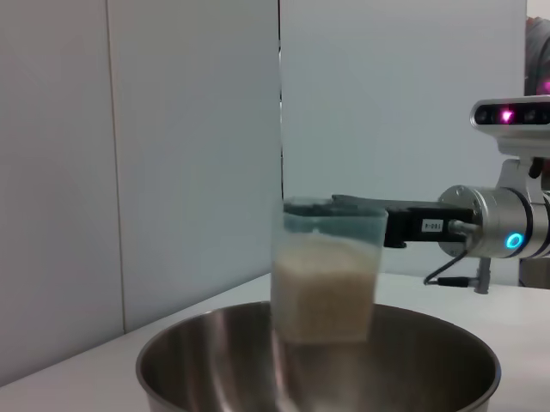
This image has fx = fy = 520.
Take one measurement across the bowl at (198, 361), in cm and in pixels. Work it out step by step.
Physical span ≈ 20.7 cm
Edges: (138, 356), (496, 356)
Apparent span = 496 − 138 = 358 px
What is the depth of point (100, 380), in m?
0.503
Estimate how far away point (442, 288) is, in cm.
79.1
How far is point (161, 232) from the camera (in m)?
0.694
